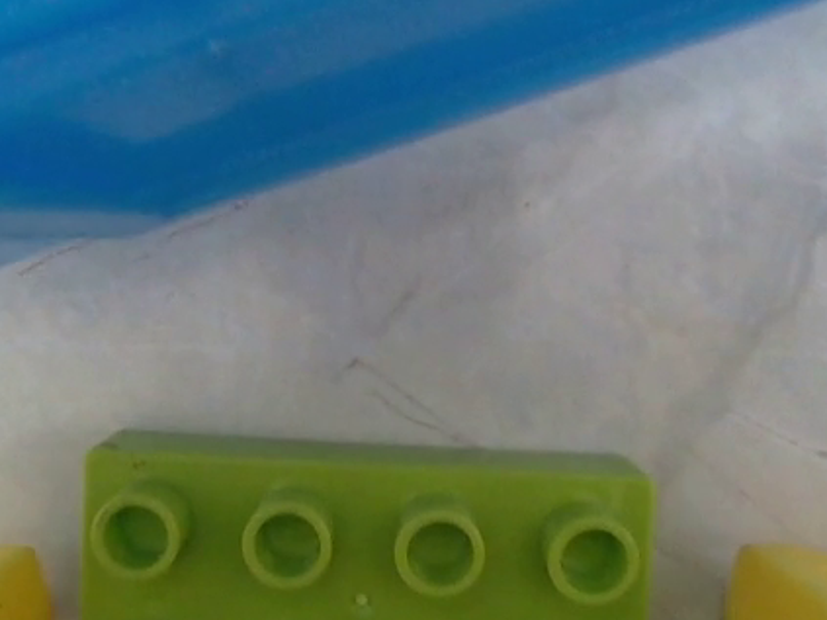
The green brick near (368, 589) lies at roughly 0.08 m from the camera.
